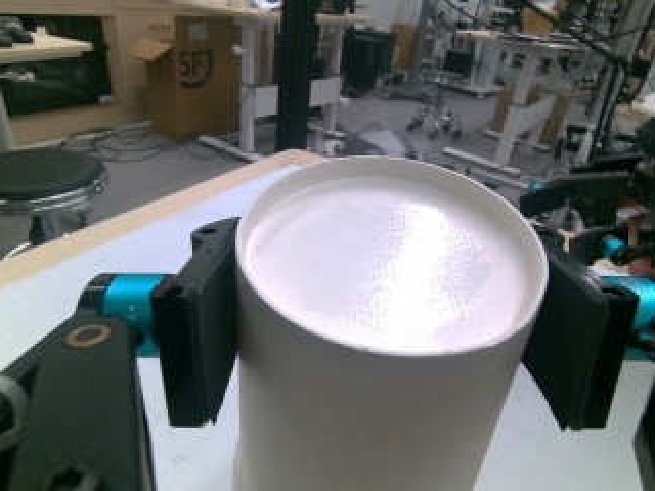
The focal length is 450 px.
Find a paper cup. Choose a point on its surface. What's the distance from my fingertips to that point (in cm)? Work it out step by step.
Where the fingertips would meet: at (369, 274), depth: about 11.4 cm
Paper cup: at (394, 271), depth: about 8.6 cm
Forward = object depth - fingertip depth = 8.6 - 11.4 = -2.8 cm
Right of the fingertips: about 0.2 cm
Down from the fingertips: about -0.2 cm
Total distance = sqrt(forward^2 + right^2 + down^2) = sqrt((-2.8)^2 + 0.2^2 + (-0.2)^2) = 2.8 cm
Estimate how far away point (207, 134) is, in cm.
262.9
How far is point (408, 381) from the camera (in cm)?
6.9
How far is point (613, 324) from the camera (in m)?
0.07
